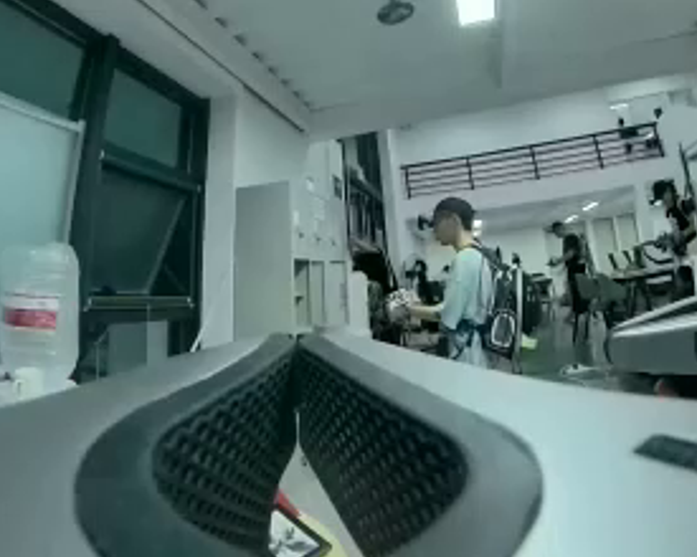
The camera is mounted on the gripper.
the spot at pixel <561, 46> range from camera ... 250.8 cm
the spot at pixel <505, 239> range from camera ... 546.1 cm
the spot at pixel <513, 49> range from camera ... 236.4 cm
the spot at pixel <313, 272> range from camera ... 248.3 cm
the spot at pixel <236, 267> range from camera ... 235.9 cm
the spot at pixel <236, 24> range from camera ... 200.8 cm
